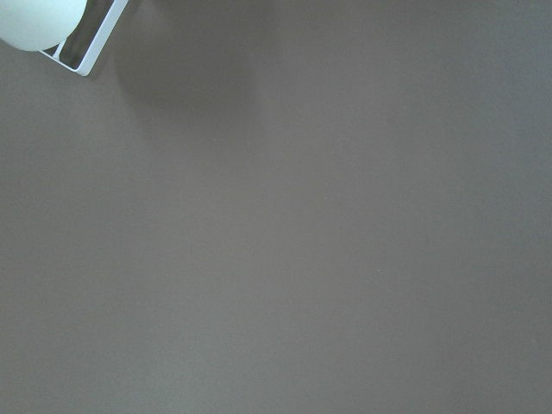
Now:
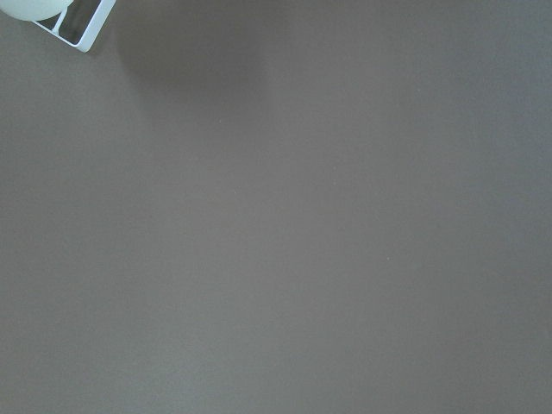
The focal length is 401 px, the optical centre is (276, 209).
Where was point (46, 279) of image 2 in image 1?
[48, 296]
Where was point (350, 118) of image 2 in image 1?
[340, 136]
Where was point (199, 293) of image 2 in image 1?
[197, 307]
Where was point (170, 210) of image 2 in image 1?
[167, 227]
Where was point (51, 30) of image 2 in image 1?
[52, 56]
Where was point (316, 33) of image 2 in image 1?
[305, 55]
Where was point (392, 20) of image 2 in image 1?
[379, 41]
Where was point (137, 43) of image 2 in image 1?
[134, 67]
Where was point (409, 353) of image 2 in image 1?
[402, 363]
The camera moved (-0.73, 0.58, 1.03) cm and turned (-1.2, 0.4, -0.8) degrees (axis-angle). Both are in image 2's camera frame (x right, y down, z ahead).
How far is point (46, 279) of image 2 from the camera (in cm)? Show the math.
In image 1: (48, 296)
Lens distortion: small
Corrected for the turn = (48, 296) rotated by (1.2, -0.4, 0.8) degrees = (44, 284)
Disparity in y = 284 - 279 = 5 px, too small to triangulate
Depth by eye ~ 34.7 cm
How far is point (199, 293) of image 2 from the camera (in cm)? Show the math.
In image 1: (197, 307)
Lens distortion: small
Corrected for the turn = (197, 307) rotated by (1.2, -0.4, 0.8) degrees = (193, 297)
Disparity in x = 193 - 199 = -6 px, too small to triangulate
Depth by eye ~ 33.2 cm
